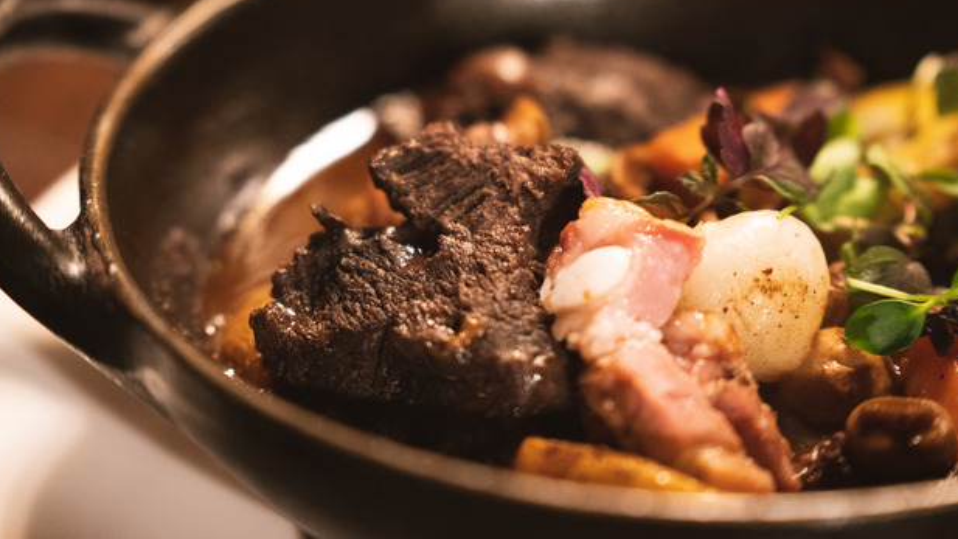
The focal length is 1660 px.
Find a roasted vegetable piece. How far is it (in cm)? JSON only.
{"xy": [601, 466], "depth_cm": 26.4}
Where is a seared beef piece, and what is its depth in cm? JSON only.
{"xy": [432, 285], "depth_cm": 28.9}
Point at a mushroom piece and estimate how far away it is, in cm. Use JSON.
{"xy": [901, 440], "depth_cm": 27.7}
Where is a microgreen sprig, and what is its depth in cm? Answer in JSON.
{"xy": [915, 308], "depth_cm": 29.5}
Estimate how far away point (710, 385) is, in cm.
27.5
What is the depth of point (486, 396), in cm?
27.6
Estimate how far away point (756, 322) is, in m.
0.294
